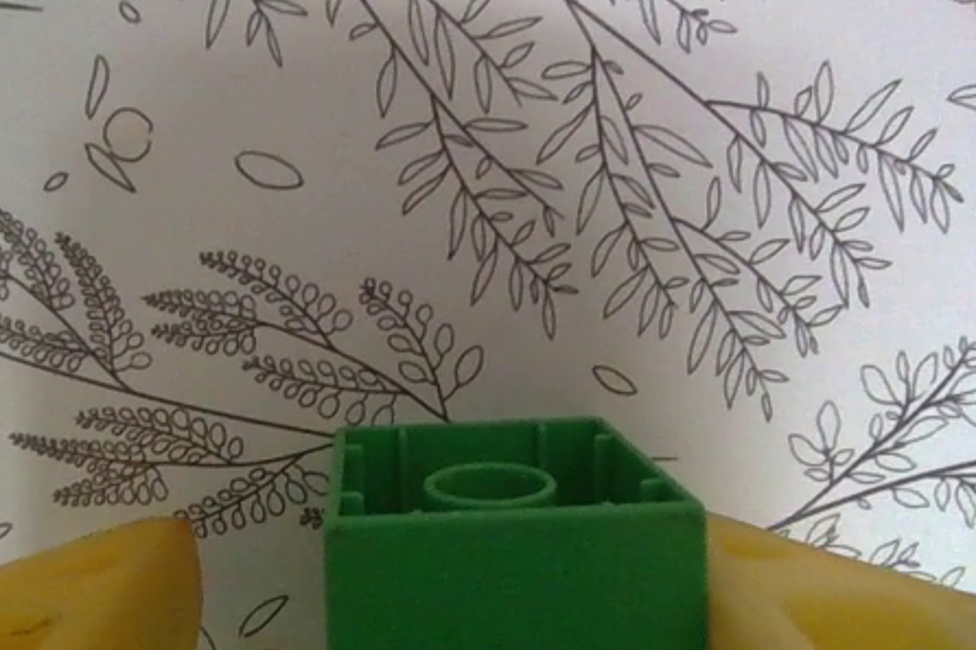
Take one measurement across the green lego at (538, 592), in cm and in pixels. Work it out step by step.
Physical size ≈ 3.2 cm
Endpoints: (327, 592), (705, 592)
Apparent size = 705 - 327 = 378 px
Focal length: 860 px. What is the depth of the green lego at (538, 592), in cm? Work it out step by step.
Distance = focal length · physical size / apparent size = 860 · 3.2 / 378 = 7.3 cm
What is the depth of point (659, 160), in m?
0.101
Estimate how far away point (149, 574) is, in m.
0.078
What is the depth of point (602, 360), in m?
0.101
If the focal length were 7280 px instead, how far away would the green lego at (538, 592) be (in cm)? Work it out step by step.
Distance = focal length · physical size / apparent size = 7280 · 3.2 / 378 = 61.6 cm
